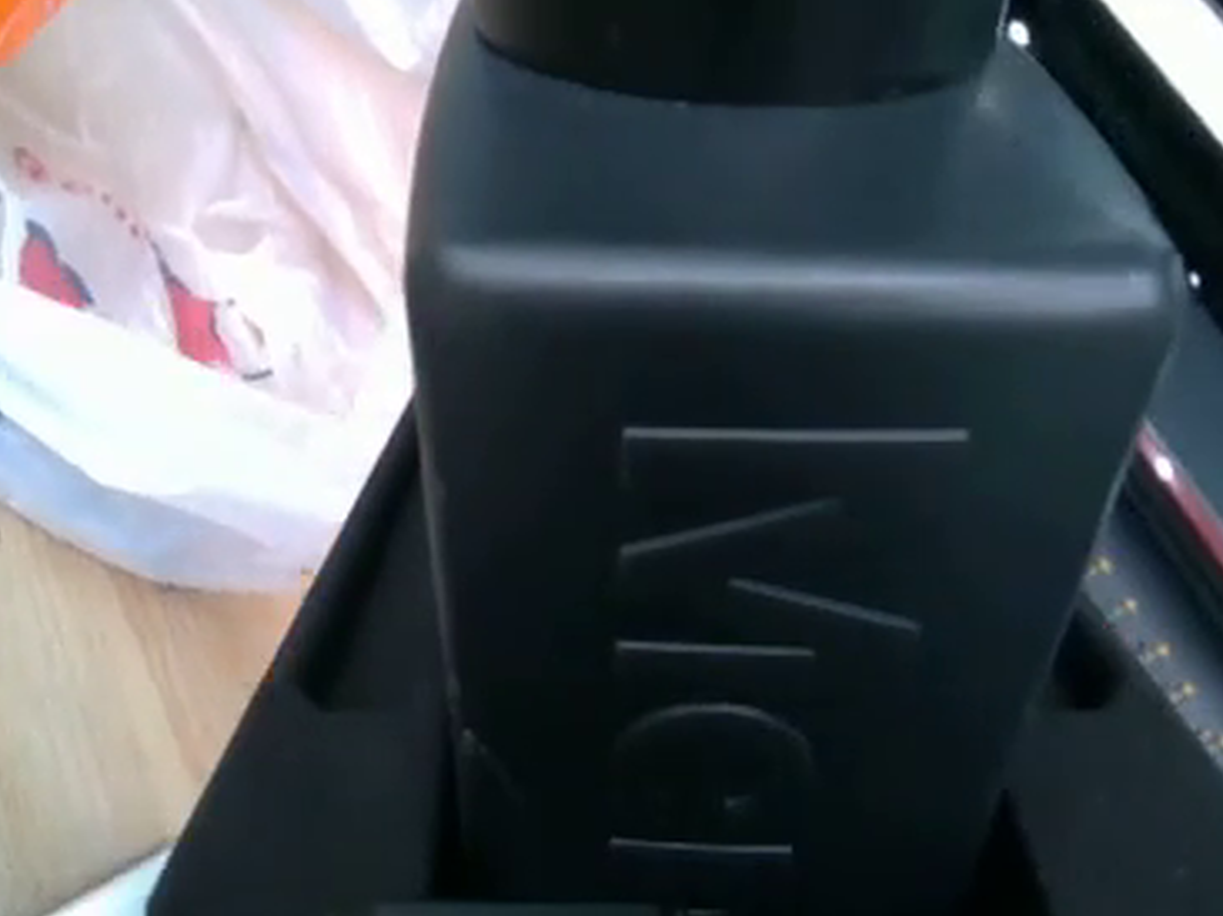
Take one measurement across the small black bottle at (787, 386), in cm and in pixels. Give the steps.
Physical size ≈ 3.4 cm
Opposite edges: (419, 386), (1151, 386)
Size in pixels = 1151 − 419 = 732 px
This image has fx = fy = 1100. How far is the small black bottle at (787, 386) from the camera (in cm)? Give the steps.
Distance from the camera = focal length × physical size / size in pixels = 1100 × 3.4 / 732 = 5.1 cm
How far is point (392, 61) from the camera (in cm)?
40.5
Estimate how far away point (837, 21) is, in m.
0.054
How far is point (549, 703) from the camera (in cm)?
6.5
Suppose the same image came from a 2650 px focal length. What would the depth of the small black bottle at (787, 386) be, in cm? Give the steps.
Distance from the camera = focal length × physical size / size in pixels = 2650 × 3.4 / 732 = 12.3 cm
